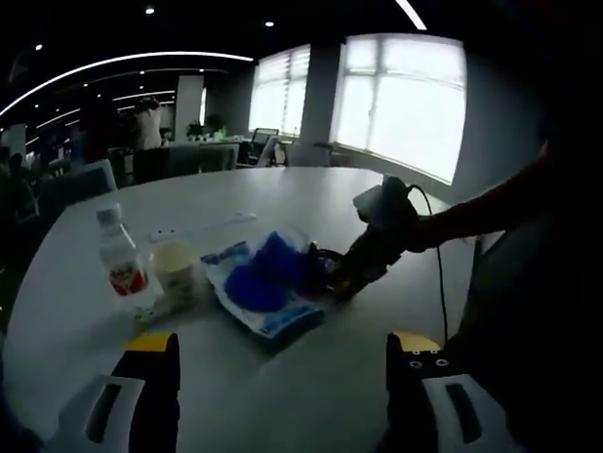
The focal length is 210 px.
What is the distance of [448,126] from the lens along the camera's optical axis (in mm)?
1604

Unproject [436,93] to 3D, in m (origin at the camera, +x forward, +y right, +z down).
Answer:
(1.565, 1.503, -1.496)

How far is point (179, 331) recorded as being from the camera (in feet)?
0.770

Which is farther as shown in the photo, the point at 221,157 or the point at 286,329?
the point at 221,157

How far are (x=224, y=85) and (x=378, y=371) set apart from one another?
6.551 m

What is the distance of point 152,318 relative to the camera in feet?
0.780

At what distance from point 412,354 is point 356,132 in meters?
2.995

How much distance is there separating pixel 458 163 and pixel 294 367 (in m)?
2.284

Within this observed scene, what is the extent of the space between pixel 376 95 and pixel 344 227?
252.8 cm

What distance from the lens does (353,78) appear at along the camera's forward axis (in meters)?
2.354

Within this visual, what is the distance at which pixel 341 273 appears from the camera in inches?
13.22

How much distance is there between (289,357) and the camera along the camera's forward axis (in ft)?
0.763

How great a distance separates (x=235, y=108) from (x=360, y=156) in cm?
379.0

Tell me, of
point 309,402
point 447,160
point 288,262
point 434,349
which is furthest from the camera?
point 447,160

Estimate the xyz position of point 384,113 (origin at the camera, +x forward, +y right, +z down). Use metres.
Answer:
(2.195, 1.064, -1.438)

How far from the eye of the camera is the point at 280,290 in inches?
13.13

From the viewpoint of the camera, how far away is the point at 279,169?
3.499 feet

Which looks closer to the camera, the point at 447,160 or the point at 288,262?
the point at 288,262

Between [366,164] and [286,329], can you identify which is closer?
[286,329]

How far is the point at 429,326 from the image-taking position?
286 millimetres

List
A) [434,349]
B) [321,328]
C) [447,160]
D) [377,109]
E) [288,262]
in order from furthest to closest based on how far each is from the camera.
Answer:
[377,109], [447,160], [288,262], [321,328], [434,349]

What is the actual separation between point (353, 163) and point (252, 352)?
2800 millimetres

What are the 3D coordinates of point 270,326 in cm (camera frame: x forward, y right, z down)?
(25.6, -4.1, 13.6)
